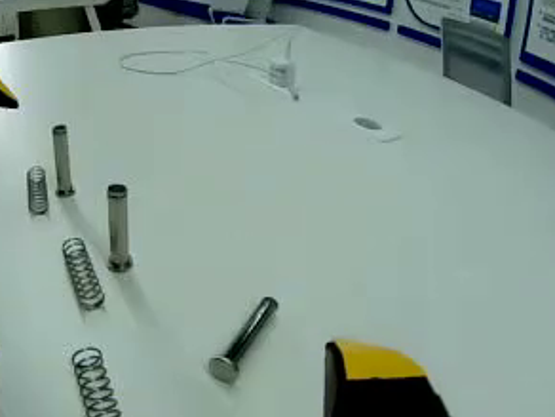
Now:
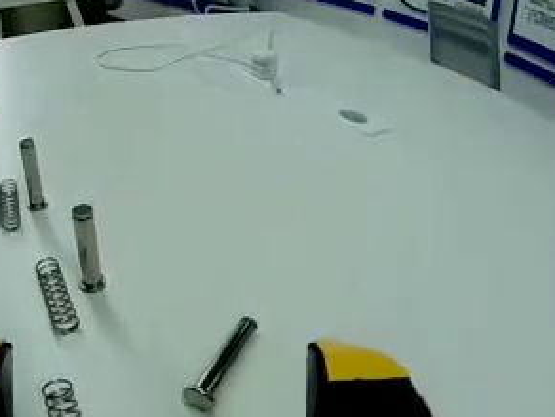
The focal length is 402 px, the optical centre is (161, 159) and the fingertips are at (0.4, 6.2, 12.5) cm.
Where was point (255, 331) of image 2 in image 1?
[275, 311]
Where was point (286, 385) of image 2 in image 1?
[302, 370]
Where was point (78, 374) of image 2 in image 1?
[107, 344]
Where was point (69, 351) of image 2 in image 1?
[94, 326]
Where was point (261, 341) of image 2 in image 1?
[280, 322]
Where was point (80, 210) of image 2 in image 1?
[115, 189]
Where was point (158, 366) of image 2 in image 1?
[182, 340]
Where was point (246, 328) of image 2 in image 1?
[267, 307]
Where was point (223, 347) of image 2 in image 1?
[245, 324]
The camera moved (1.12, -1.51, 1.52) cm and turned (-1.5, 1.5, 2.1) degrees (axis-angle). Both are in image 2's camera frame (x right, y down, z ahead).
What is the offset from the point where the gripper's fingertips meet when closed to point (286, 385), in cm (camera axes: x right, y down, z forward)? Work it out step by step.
Match in image 1: (302, 370)
Lens distortion: too large to triangulate
Depth by eye ≈ 17.6 cm
Right of the camera ≈ 6.4 cm
Down from the camera ≈ 11.6 cm
Offset = (right, down, depth) - fingertips = (6.4, 11.6, 17.6) - (0.4, 6.2, 12.5) = (6.0, 5.4, 5.1) cm
Between the fingers? no
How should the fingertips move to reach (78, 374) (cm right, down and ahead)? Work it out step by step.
Match in image 1: (107, 344)
Lens distortion: too large to triangulate
Depth by eye ≈ 18.2 cm
Right of the camera ≈ -4.2 cm
Down from the camera ≈ 11.0 cm
Offset = (right, down, depth) - fingertips = (-4.2, 11.0, 18.2) - (0.4, 6.2, 12.5) = (-4.6, 4.8, 5.7) cm
Between the fingers? no
